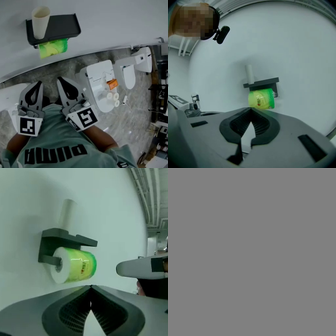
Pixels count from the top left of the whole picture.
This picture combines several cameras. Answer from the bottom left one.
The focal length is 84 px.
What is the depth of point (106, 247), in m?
0.542
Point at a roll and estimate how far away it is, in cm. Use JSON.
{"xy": [74, 264], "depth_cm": 19.2}
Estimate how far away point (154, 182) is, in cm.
125.9
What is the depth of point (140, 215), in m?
1.686
